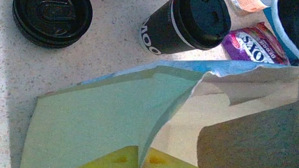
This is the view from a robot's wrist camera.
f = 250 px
how much further forward from the jaw tips to the round black plastic lid at (52, 9)
Give it in m. Use a full sentence.
In the pointing direction, the distance still to close between the jaws and the round black plastic lid at (52, 9) is 0.236 metres.
How far should the hand move laterally to line up with the round black plastic lid at (52, 9) in m? Use a full sentence.
For the fingers to line up with the round black plastic lid at (52, 9), the hand should shift 0.105 metres to the left.
